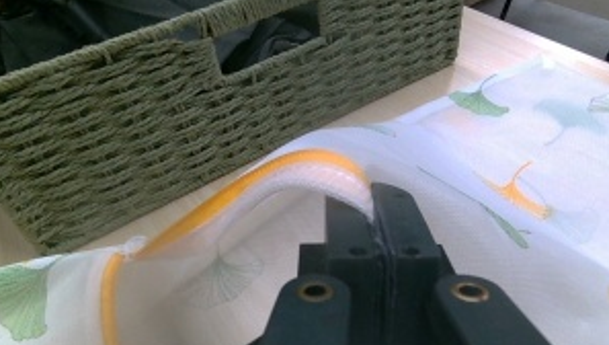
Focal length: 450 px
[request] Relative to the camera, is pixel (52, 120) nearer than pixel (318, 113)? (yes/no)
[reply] Yes
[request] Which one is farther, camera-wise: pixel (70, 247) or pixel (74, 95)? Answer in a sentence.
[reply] Pixel (70, 247) is farther.
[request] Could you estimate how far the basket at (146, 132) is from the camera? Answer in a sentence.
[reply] The camera is 11.0 inches from the basket at (146, 132).
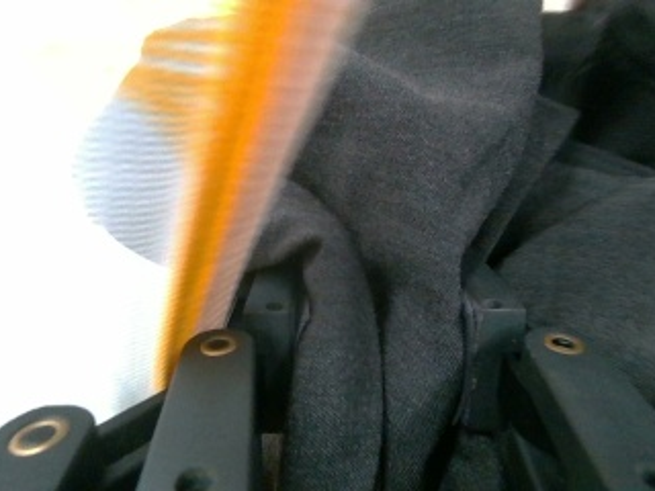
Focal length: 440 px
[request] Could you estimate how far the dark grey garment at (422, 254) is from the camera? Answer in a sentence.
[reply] The camera is 3.6 inches from the dark grey garment at (422, 254).
